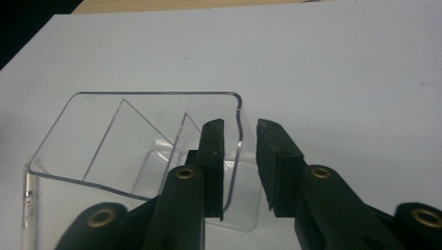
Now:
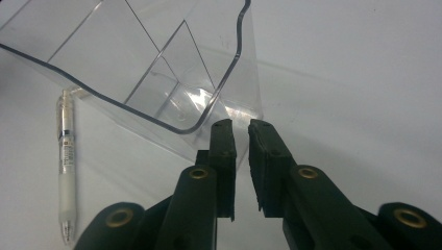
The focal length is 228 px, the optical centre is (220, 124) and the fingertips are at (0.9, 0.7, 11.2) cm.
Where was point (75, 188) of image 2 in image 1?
[35, 240]
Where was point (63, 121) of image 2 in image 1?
[27, 184]
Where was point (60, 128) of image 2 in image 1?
[25, 190]
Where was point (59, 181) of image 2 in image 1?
[22, 235]
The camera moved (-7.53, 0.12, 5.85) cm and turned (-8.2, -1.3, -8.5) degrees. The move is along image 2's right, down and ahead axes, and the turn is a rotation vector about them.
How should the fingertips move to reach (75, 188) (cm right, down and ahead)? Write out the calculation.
Match in image 1: (35, 240)
Lens distortion: small
With the camera's turn undone = (35, 240) rotated by (8.2, 1.3, 8.5) degrees = (41, 174)
Disparity in x = 41 − 75 = -34 px
Pixels from centre = 41 − 220 = -179 px
Depth = (focal length × move right − pixels from centre × move ahead) ÷ disparity = (228 × (-7.53) − (-179) × 5.85) ÷ (-34) = (-1716.84 − (-1047.15)) ÷ (-34) = -669.69 ÷ (-34) = 19.7 cm
Right of the camera ≈ -12.7 cm
Down from the camera ≈ 5.6 cm
Offset = (right, down, depth) − fingertips = (-12.7, 5.6, 19.7) − (0.9, 0.7, 11.2) = (-13.6, 4.9, 8.5) cm
Between the fingers? no
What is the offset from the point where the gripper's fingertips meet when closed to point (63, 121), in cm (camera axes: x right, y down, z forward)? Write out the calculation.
Match in image 1: (27, 184)
Lens distortion: small
With the camera's turn undone = (27, 184) rotated by (8.2, 1.3, 8.5) degrees = (35, 122)
Disparity in x = 35 − 63 = -28 px
Pixels from centre = 35 − 220 = -185 px
Depth = (focal length × move right − pixels from centre × move ahead) ÷ disparity = (228 × (-7.53) − (-185) × 5.85) ÷ (-28) = (-1716.84 − (-1082.25)) ÷ (-28) = -634.59 ÷ (-28) = 22.7 cm
Right of the camera ≈ -15.9 cm
Down from the camera ≈ -0.3 cm
Offset = (right, down, depth) − fingertips = (-15.9, -0.3, 22.7) − (0.9, 0.7, 11.2) = (-16.8, -1.0, 11.5) cm
Between the fingers? no
